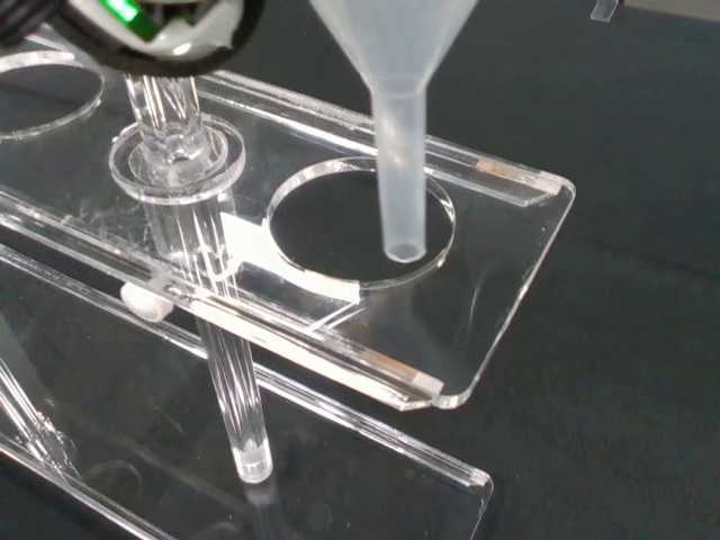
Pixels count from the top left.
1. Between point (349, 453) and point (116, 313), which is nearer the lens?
Point (349, 453).
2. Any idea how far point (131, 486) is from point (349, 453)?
4.0 inches.
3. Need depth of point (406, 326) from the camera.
5.7 inches.
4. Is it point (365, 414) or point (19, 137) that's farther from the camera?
Point (365, 414).
